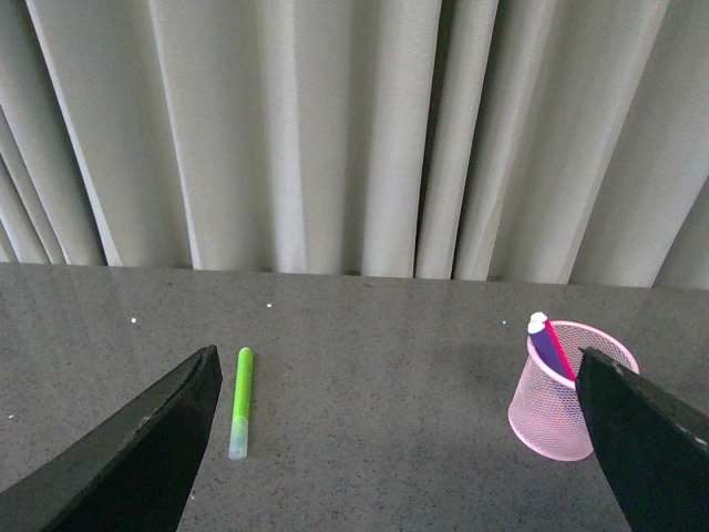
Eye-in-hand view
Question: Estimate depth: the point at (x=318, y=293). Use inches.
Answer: 24.5in

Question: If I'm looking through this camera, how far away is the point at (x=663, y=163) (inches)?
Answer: 23.0in

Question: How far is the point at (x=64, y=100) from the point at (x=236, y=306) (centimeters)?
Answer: 31.0cm

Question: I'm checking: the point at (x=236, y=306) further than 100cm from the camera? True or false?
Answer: False

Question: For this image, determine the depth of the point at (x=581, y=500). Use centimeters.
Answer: 37.1cm

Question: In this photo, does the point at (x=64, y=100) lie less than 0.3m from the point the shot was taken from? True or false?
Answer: False

